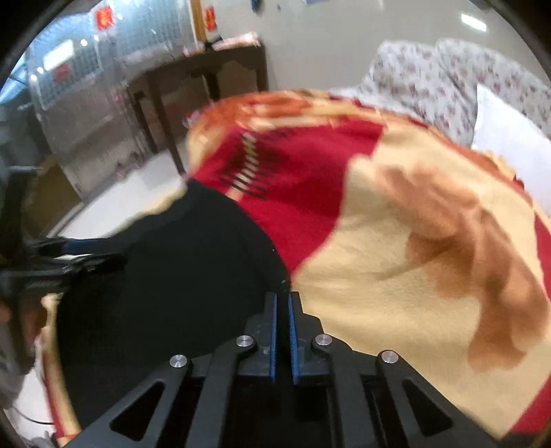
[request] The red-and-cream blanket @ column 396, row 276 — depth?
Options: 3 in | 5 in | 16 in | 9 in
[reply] 5 in
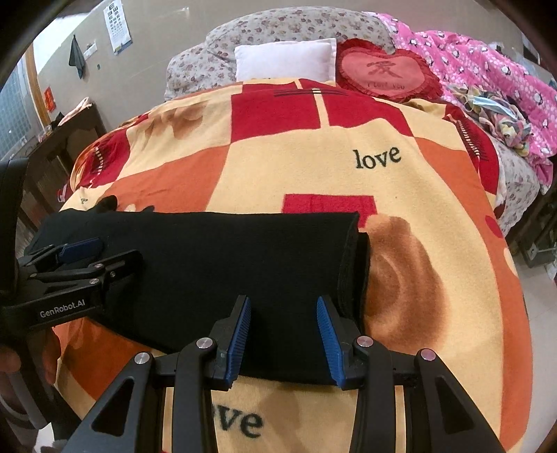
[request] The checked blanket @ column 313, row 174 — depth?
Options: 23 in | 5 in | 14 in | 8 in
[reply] 8 in
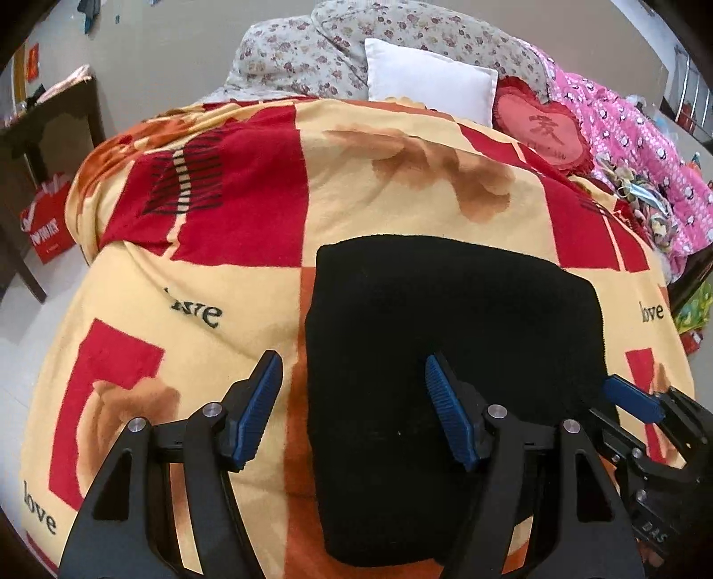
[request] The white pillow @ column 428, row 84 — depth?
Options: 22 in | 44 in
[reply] 22 in
